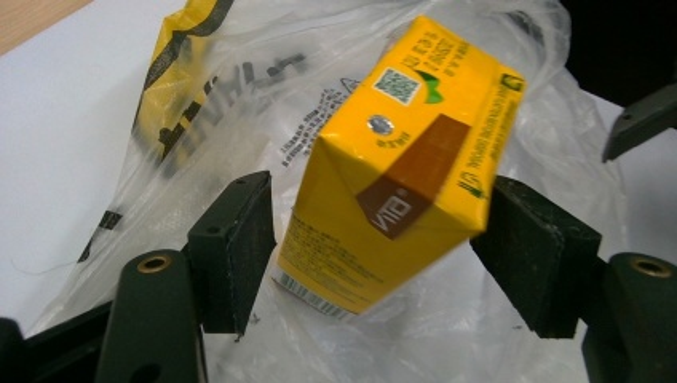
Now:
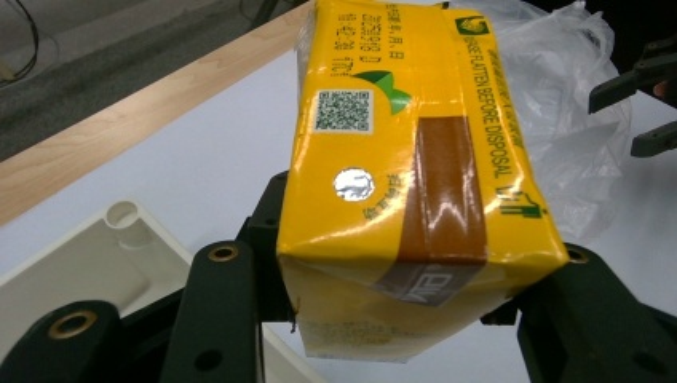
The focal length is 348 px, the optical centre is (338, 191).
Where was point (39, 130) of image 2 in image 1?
out of view
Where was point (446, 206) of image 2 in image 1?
moved
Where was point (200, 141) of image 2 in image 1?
out of view
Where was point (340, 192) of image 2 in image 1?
moved
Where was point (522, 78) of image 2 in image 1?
hidden
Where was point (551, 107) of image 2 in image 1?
hidden
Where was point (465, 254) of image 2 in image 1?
on the gripper
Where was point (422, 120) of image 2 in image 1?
moved
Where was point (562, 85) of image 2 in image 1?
hidden
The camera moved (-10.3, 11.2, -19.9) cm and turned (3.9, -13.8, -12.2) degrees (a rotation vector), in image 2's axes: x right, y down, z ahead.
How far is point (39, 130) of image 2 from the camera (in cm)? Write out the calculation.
In image 1: out of view, so can't triangulate
Depth by eye ≈ 109.3 cm
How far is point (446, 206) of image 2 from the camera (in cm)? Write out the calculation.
In image 1: it moved, so can't triangulate
Depth by eye ≈ 5.8 cm
